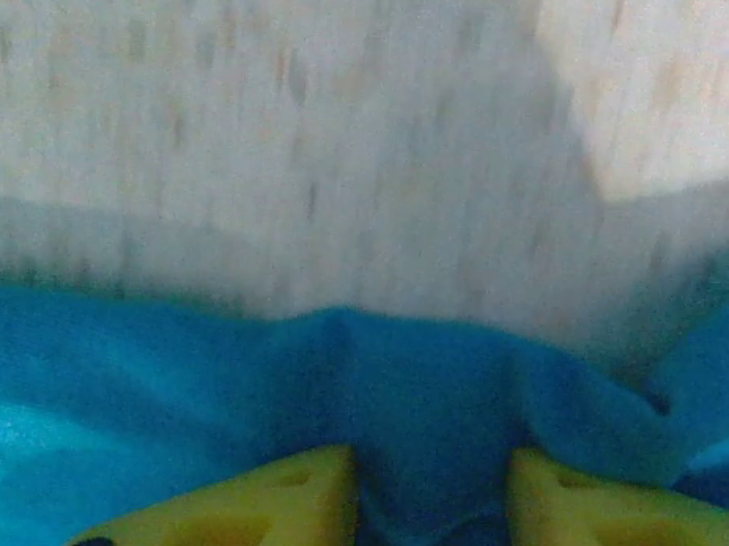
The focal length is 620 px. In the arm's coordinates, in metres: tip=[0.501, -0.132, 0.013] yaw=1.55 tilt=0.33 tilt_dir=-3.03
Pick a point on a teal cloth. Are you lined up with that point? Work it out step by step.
Teal cloth: pixel (424, 430)
Going straight down, the gripper lands at: (431, 480)
Error right in the picture: about -0.001 m
Error up in the picture: about 0.009 m
Picture right, in the arm's axes = (cos(yaw), sin(yaw)) = (cos(1.55), sin(1.55)) = (0.021, 1.000)
Picture up, in the arm's axes = (-sin(yaw), cos(yaw)) = (-1.000, 0.021)
Move = error right * picture right + error up * picture up = -0.001 * (0.021, 1.000) + 0.009 * (-1.000, 0.021) = (-0.009, -0.001) m
Target = tip + move = (0.501, -0.132) + (-0.009, -0.001) = (0.492, -0.133) m
Length of the move = sqrt((-0.009)^2 + (-0.001)^2) = 0.009 m
Lined up (within 0.02 m)? 0.009 < 0.02, so yes
